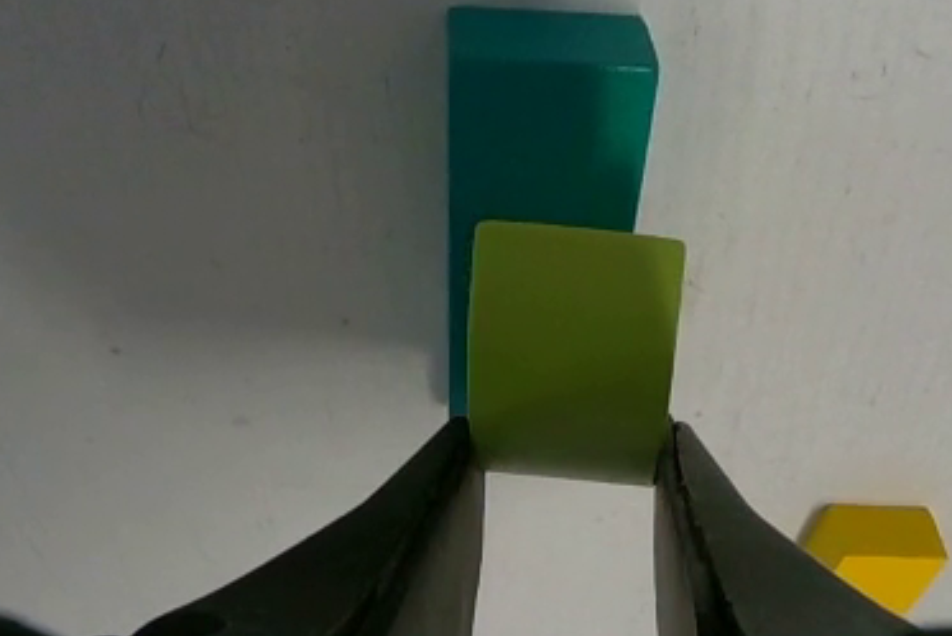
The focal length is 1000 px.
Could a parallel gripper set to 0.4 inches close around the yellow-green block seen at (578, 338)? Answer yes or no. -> no
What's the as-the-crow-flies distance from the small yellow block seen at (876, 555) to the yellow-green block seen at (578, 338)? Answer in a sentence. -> A straight line from the small yellow block seen at (876, 555) to the yellow-green block seen at (578, 338) would be 4.4 inches long.
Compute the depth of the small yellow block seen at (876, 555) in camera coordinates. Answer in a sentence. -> The range from the camera to the small yellow block seen at (876, 555) is 8.0 inches.
